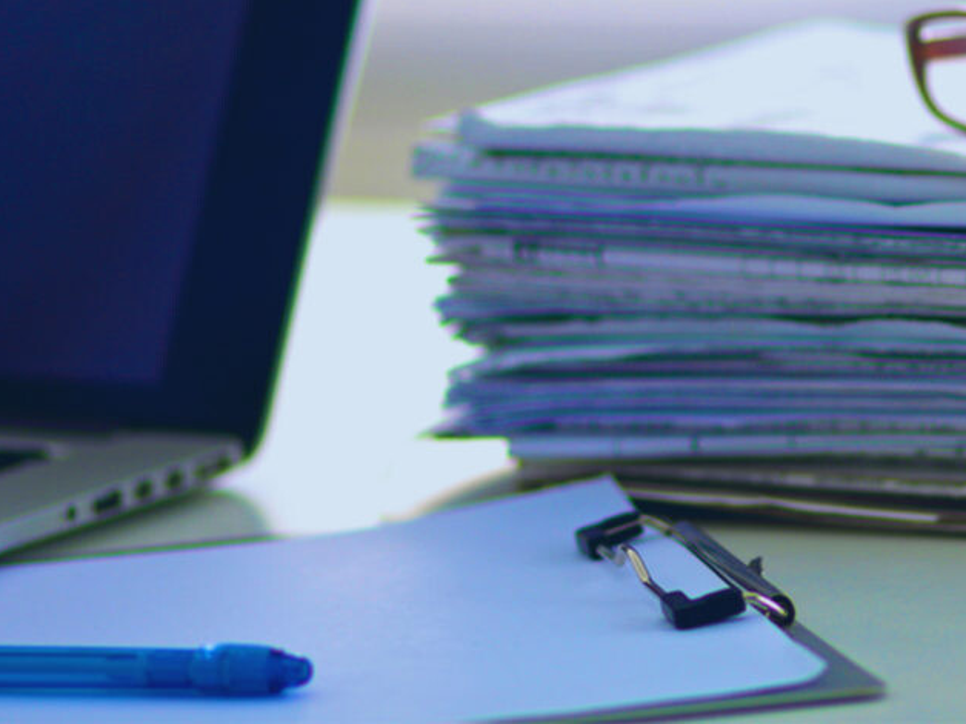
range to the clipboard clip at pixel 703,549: 66 cm
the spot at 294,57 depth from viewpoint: 78 cm
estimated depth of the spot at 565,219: 74 cm
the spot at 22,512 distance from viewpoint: 69 cm
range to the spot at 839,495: 72 cm
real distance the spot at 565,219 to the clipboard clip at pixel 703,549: 12 cm
